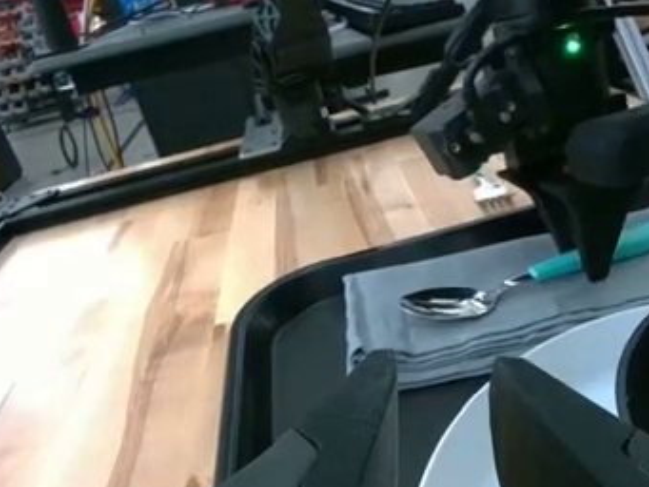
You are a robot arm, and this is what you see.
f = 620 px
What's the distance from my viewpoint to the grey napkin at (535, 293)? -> 35.9 cm
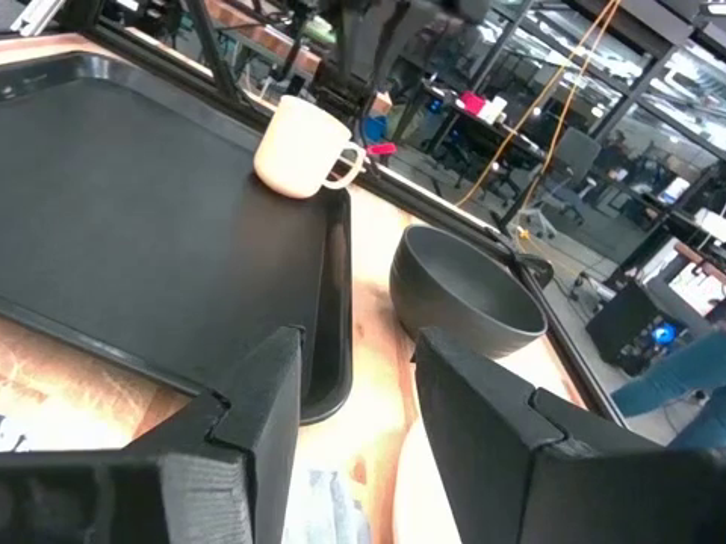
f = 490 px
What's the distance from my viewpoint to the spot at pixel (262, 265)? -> 42.0 cm
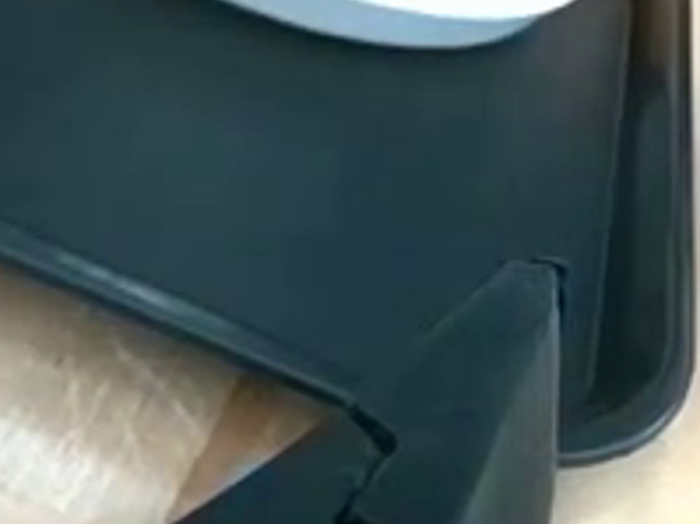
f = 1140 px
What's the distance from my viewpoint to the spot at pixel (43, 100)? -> 33.1 cm
